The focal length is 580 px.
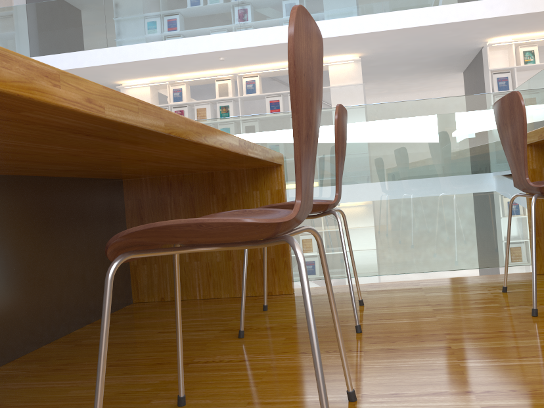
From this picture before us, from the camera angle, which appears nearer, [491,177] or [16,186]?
[16,186]

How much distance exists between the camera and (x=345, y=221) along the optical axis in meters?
2.08

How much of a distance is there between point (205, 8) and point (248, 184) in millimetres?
5670

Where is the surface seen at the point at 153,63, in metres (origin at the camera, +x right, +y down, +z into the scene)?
(-1.59, -1.89, 7.83)

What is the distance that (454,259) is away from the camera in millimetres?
2559

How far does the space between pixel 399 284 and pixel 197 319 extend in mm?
919

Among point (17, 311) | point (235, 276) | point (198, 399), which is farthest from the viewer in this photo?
point (235, 276)

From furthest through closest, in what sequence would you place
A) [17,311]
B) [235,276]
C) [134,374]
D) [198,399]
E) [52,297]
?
[235,276]
[52,297]
[17,311]
[134,374]
[198,399]

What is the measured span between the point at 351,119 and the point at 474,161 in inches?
22.6

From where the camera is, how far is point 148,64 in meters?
7.88

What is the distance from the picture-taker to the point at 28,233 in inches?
74.2

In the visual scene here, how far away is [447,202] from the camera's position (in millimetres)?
2559

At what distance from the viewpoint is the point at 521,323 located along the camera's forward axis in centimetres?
168

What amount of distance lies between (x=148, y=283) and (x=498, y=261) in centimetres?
155

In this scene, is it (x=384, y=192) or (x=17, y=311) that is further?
(x=384, y=192)

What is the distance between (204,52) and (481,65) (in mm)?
4131

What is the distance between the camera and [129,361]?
1631 millimetres

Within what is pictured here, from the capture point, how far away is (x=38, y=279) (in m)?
1.92

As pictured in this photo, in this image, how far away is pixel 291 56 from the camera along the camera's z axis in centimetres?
79

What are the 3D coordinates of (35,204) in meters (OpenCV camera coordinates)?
(-0.78, 0.00, 1.93)

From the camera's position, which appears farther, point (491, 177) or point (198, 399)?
point (491, 177)

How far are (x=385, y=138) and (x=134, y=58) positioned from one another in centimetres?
578

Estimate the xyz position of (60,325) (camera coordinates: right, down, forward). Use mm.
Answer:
(-729, 418, 2023)
